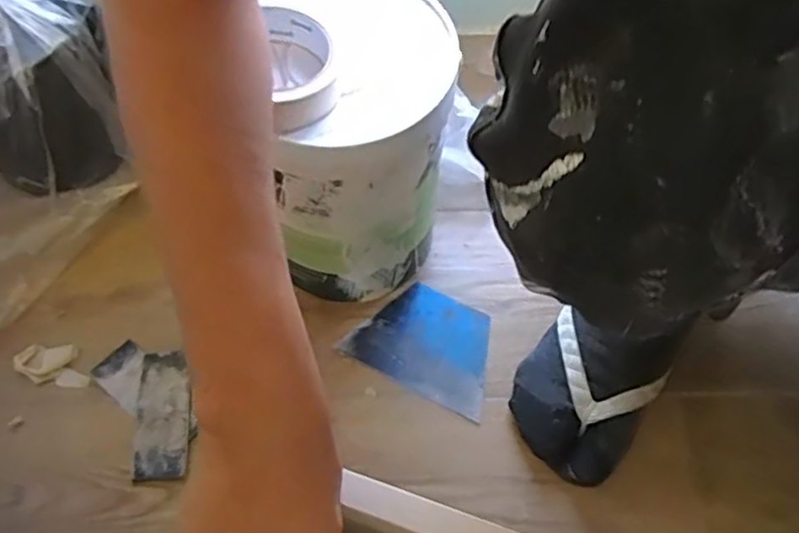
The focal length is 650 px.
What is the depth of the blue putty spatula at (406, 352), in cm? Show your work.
Opposite edges: (341, 341), (480, 413)
Physical span ≈ 14.5 cm
Span in pixels = sqrt((480 - 341)^2 + (413 - 341)^2) = 157 px
Depth = focal length * physical span / span in pixels = 650 * 14.5 / 157 = 60.0 cm
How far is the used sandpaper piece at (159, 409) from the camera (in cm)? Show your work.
Opposite edges: (168, 352), (160, 481)
Physical span ≈ 11.3 cm
Span in pixels = sqrt((168 - 160)^2 + (481 - 352)^2) = 129 px
Depth = focal length * physical span / span in pixels = 650 * 11.3 / 129 = 56.9 cm
